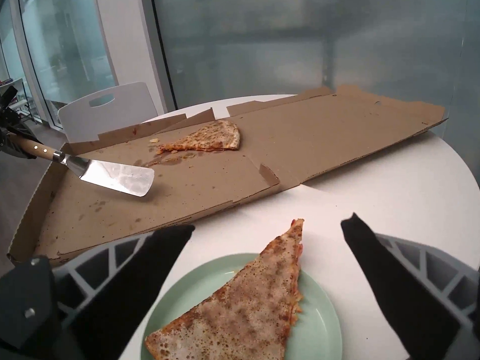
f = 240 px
Question: How far off is the pizza slice @ column 221, row 353 from whoever took this picture? (in mm)
Answer: 192

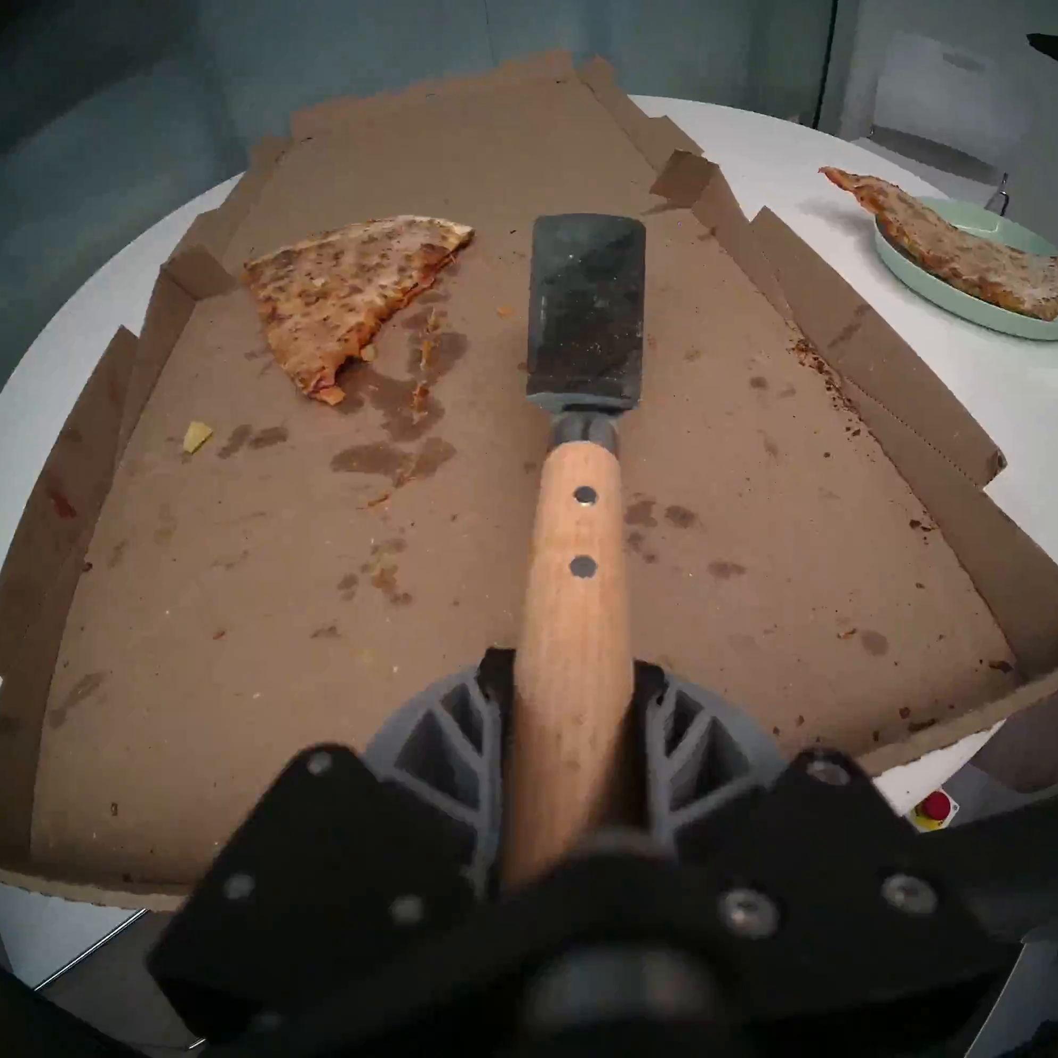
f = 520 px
Question: How far off is the plate from whoever took this picture? (in mm)
Answer: 377

